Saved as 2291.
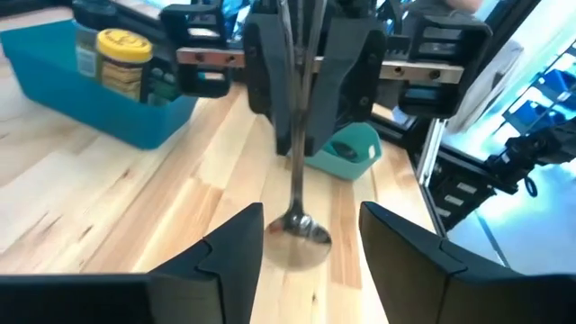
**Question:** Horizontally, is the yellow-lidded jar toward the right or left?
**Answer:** left

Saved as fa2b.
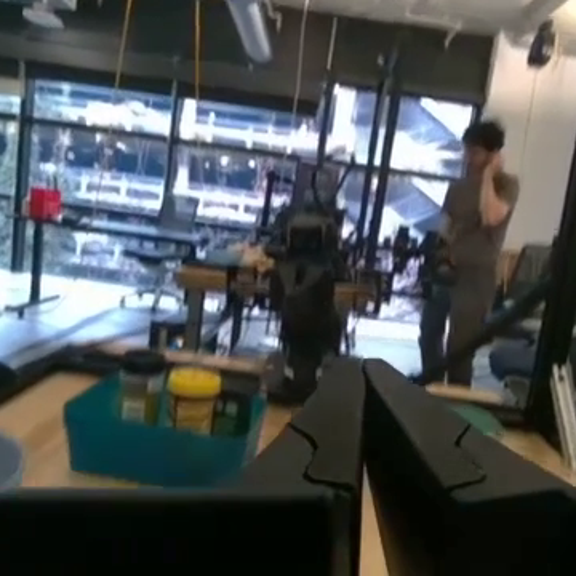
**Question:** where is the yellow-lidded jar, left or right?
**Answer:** left

